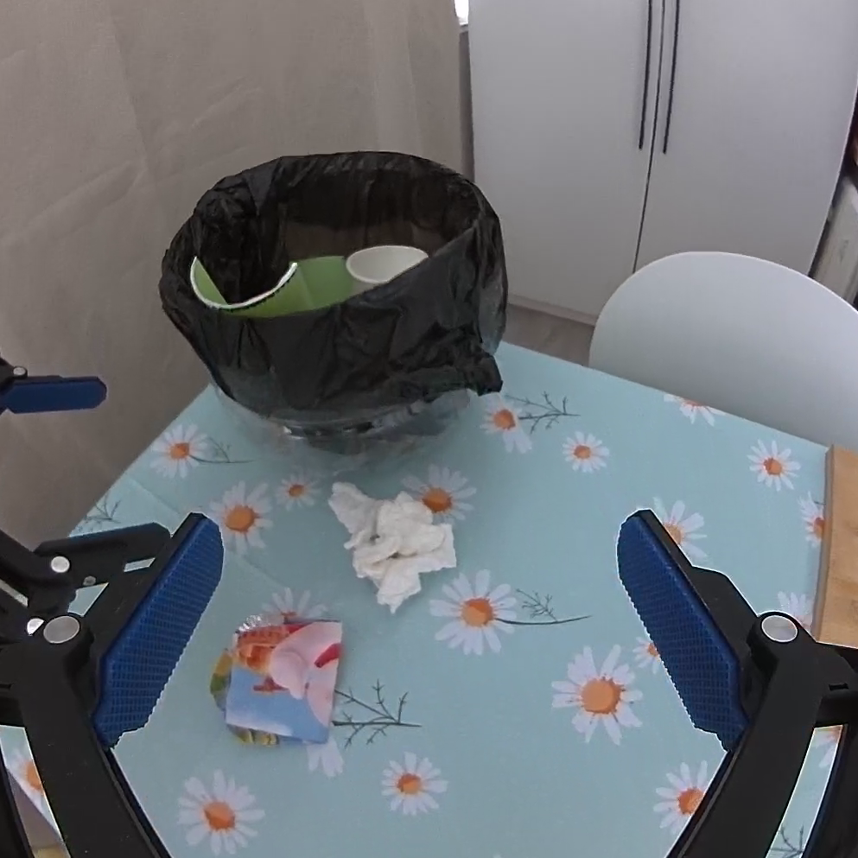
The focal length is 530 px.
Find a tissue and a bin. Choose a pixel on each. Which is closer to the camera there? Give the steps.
Tissue: at (398, 543), depth: about 34.6 cm
Bin: at (338, 310), depth: about 28.9 cm
Depths: 28.9 < 34.6
Closer: bin
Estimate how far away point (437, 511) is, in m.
0.404
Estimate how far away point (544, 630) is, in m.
0.324
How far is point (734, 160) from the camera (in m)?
1.059
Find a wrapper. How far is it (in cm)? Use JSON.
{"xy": [286, 682], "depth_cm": 29.4}
